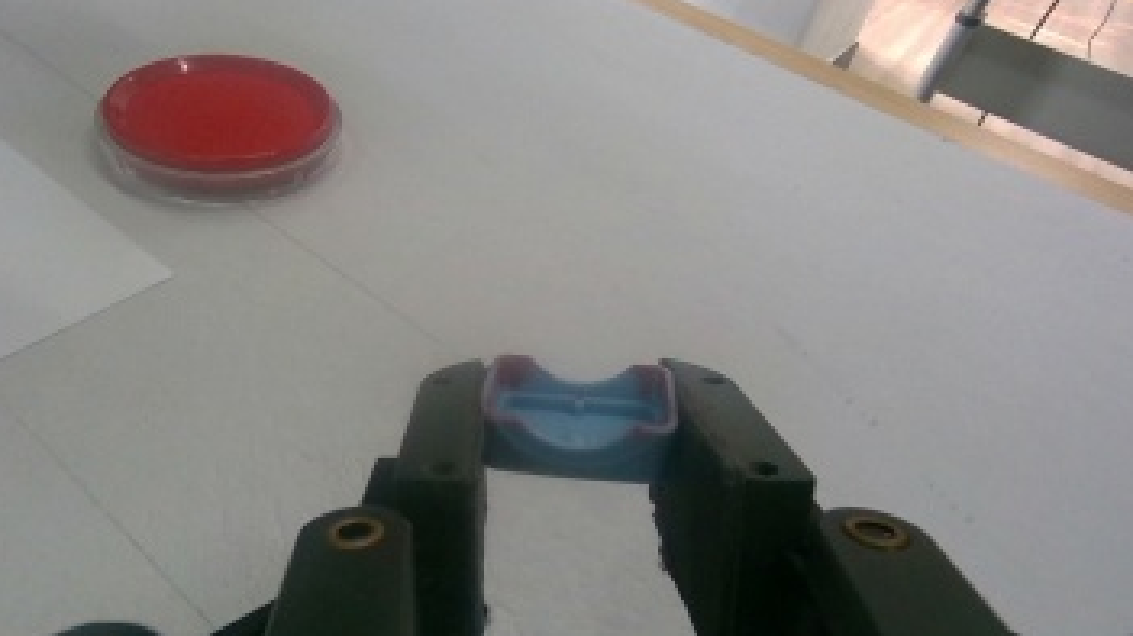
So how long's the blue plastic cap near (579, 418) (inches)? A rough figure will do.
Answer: 1
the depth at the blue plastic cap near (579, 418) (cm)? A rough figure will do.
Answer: 8
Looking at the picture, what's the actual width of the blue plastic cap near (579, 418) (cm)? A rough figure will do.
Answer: 1
